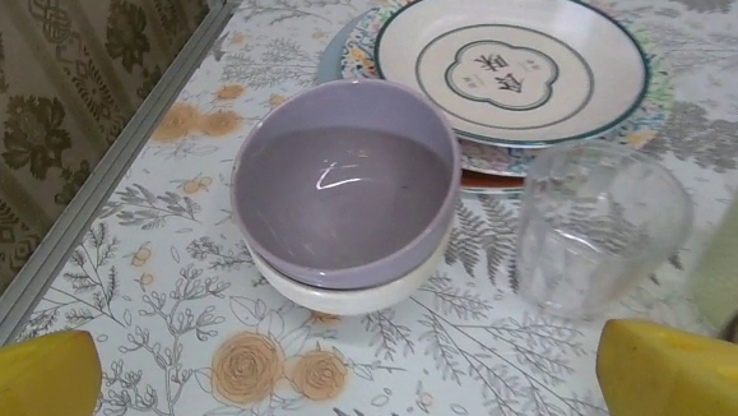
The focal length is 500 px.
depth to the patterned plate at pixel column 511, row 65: 0.393 m
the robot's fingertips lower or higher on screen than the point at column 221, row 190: lower
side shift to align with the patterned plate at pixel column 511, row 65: 0.138 m to the right
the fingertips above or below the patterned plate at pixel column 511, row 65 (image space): below
